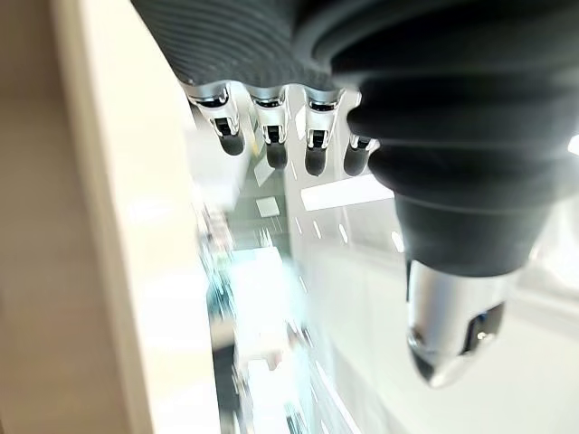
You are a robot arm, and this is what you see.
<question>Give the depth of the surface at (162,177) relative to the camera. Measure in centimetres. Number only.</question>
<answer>34.7</answer>
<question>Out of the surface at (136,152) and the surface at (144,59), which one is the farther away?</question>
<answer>surface at (144,59)</answer>
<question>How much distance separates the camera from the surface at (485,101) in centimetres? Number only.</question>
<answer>4.6</answer>
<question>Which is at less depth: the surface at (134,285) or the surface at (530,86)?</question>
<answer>surface at (530,86)</answer>
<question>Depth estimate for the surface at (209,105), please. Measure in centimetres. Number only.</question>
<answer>12.0</answer>
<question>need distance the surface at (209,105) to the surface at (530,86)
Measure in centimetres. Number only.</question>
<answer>11.1</answer>
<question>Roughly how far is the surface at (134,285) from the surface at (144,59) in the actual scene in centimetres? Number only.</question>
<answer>24.0</answer>
